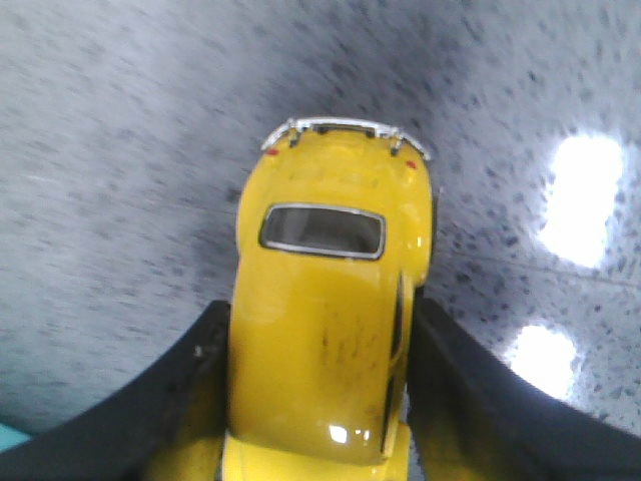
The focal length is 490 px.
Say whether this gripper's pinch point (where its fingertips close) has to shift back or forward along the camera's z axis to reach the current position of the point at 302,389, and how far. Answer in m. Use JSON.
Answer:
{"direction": "back", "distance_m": 0.025}

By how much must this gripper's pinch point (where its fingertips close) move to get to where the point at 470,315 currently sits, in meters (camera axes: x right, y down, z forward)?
(0.041, -0.007, 0.018)

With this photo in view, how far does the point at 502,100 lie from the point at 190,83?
0.086 m

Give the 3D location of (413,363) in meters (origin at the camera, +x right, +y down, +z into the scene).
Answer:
(0.016, 0.025, 0.086)

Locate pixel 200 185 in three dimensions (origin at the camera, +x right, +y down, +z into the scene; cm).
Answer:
(-3.6, -1.0, 14.9)

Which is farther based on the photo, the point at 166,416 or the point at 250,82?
the point at 250,82

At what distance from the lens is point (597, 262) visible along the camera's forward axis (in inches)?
4.88

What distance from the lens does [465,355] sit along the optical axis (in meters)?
0.085

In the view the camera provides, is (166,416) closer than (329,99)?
Yes

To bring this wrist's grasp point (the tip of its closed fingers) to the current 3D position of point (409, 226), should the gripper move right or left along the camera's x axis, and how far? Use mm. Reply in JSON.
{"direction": "right", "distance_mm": 19}

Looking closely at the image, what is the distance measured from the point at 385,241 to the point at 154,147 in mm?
87

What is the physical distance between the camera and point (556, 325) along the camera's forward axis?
5.08 inches

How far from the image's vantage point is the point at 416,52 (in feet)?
0.416

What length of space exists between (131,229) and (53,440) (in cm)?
10.8

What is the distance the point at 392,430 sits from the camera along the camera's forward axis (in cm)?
8.6

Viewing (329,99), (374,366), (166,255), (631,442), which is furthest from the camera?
(166,255)

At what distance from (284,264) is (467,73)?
0.069m

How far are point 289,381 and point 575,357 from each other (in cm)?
8.1

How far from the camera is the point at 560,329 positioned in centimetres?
12.9

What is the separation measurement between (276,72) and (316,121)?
1.14 inches

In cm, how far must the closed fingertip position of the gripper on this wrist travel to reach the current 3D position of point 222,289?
4.9

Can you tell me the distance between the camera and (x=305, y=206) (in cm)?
10.0

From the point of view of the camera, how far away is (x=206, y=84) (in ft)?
0.469

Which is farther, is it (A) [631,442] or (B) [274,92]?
(B) [274,92]

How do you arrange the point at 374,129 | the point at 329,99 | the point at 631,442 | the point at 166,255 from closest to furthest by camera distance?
1. the point at 631,442
2. the point at 374,129
3. the point at 329,99
4. the point at 166,255

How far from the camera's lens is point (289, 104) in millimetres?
138

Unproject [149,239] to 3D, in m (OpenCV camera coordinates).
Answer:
(-0.054, 0.006, 0.157)
